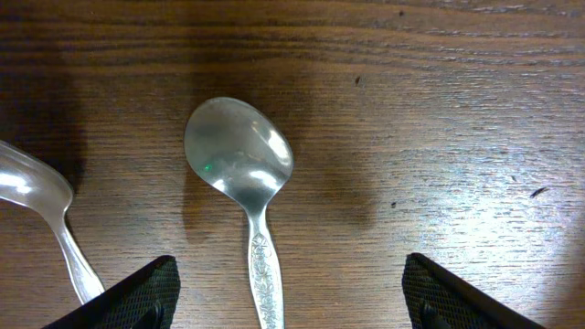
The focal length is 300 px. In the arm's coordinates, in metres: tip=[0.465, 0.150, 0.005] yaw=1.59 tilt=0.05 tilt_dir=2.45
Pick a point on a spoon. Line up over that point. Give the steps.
Spoon: at (239, 152)
Where the gripper would land: (290, 245)
Error right in the image ~ -0.014 m
Error up in the image ~ 0.040 m
Image right, in the arm's axes = (cos(yaw), sin(yaw)) = (cos(1.59), sin(1.59)) = (-0.019, 1.000)
Image up, in the arm's axes = (-sin(yaw), cos(yaw)) = (-1.000, -0.019)
Move = error right * image right + error up * image up = -0.014 * (-0.019, 1.000) + 0.040 * (-1.000, -0.019) = (-0.040, -0.015) m
Goal = tip + move = (0.465, 0.150) + (-0.040, -0.015) = (0.425, 0.135) m
Length of the move = sqrt((-0.040)**2 + (-0.015)**2) = 0.043 m
Lined up before moving (within 0.02 m)? 0.043 >= 0.02, so no
